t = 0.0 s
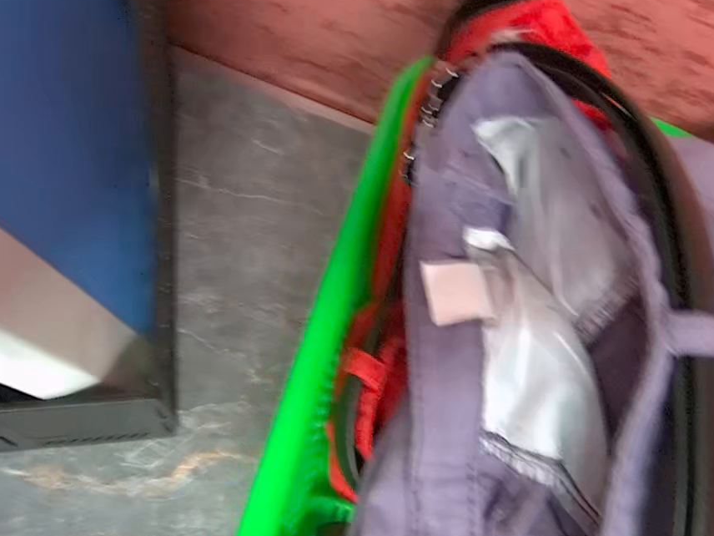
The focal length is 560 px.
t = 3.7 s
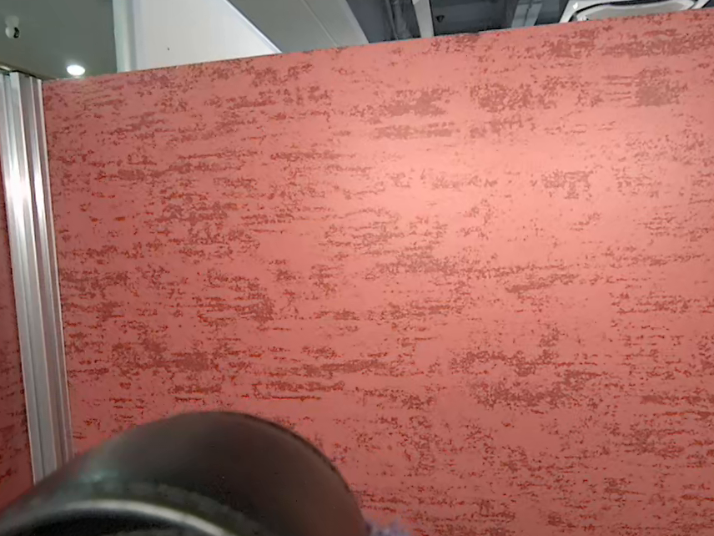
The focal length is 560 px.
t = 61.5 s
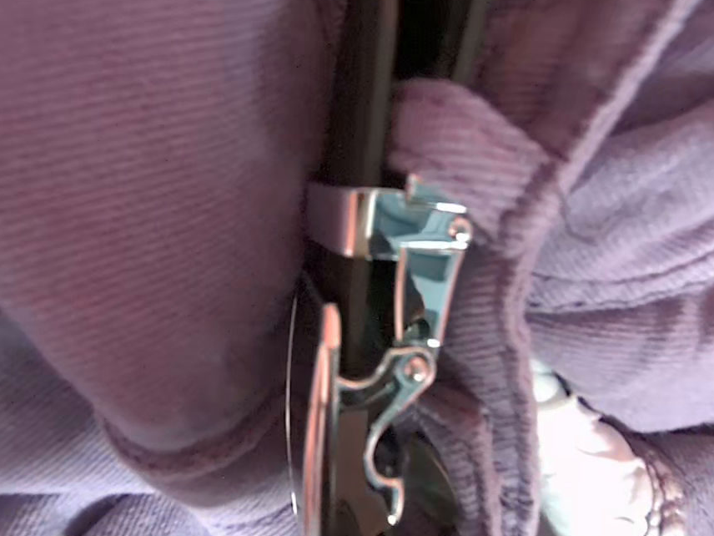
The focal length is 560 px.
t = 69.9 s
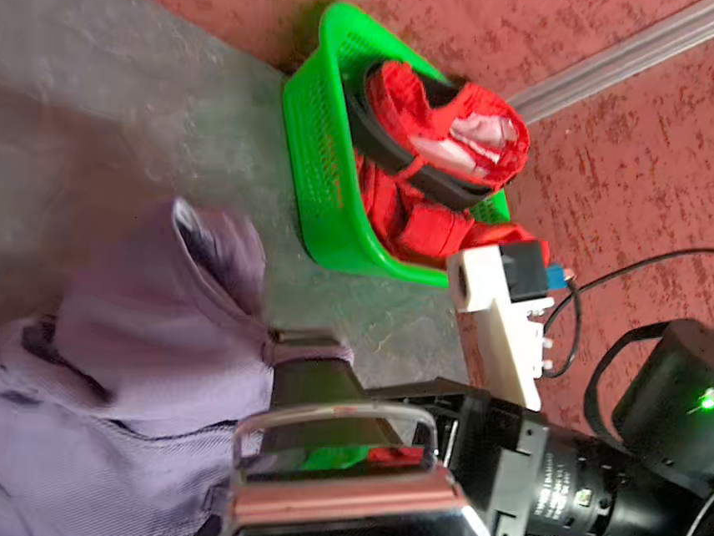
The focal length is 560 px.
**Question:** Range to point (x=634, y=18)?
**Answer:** 69.0 cm

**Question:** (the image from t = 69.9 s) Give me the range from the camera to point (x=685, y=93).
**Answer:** 70.6 cm

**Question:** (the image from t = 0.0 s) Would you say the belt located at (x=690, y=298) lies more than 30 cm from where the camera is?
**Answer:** nope

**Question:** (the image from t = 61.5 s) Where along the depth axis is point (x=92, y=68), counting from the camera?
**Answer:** 6.7 cm

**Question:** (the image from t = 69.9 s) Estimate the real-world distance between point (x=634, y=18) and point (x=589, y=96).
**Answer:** 10.7 cm

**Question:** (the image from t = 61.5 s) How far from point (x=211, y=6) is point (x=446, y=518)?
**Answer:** 8.0 cm

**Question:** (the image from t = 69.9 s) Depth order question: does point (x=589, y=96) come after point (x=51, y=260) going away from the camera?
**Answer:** yep

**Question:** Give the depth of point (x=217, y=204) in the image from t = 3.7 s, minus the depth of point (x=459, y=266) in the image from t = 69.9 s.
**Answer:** 26.3 cm

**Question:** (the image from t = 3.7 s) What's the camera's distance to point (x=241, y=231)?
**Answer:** 58.3 cm

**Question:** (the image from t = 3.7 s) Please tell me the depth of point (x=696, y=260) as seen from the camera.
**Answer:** 50.8 cm

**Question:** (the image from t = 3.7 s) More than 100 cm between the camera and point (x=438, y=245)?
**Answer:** nope

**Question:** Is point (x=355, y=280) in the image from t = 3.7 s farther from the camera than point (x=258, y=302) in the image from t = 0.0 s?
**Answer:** yep

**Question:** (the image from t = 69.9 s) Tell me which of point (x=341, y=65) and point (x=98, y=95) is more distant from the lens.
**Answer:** point (x=341, y=65)

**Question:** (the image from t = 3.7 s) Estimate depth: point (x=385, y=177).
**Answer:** 55.0 cm

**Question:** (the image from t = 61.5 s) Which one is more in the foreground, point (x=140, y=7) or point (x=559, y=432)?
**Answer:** point (x=140, y=7)

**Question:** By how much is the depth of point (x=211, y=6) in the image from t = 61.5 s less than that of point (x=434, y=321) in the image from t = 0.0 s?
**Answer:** 17.4 cm

